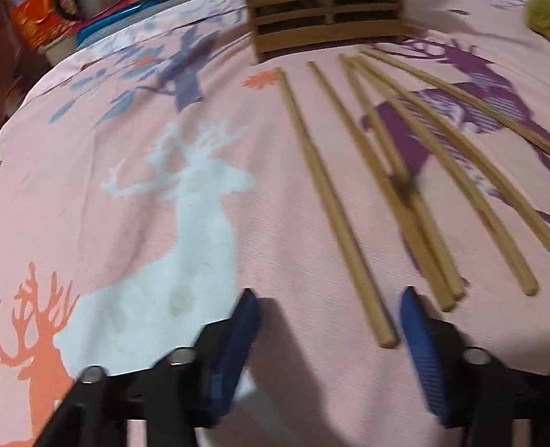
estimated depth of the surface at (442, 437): 8 cm.
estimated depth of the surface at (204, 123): 21 cm.
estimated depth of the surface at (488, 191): 14 cm.
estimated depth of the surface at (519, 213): 13 cm.
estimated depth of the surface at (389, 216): 14 cm.
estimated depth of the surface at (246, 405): 11 cm.
